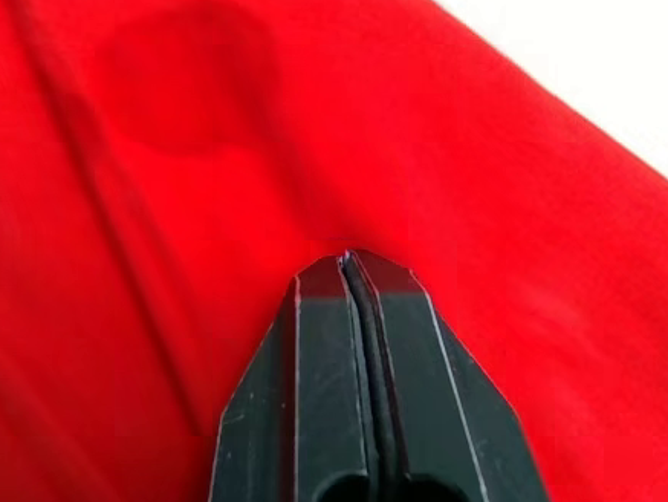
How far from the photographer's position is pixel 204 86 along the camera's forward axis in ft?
0.347

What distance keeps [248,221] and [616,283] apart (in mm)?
60

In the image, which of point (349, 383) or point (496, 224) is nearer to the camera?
point (349, 383)

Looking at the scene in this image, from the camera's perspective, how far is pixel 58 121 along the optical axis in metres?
0.102

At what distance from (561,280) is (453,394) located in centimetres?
4.1

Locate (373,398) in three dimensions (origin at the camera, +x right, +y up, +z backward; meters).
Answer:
(0.004, -0.016, -0.065)

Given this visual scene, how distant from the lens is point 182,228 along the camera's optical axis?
0.097 m

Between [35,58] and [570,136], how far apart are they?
9.8 centimetres

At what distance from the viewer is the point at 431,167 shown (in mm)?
102

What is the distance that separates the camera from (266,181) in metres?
0.101

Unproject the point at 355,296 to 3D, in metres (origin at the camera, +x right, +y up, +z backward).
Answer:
(0.003, -0.006, -0.079)

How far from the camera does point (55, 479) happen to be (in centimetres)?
8.2

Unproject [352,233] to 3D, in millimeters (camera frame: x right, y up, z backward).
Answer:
(3, 3, -96)

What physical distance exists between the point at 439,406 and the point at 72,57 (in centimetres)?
8.8

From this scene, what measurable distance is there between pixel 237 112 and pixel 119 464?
2.33 inches

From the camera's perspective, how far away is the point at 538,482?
59mm

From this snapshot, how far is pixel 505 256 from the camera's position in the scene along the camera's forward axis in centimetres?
9.8

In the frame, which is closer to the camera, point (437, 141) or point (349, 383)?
point (349, 383)

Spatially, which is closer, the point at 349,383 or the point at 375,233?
the point at 349,383

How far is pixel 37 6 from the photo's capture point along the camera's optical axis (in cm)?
10.9

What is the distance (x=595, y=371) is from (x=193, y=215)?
67mm
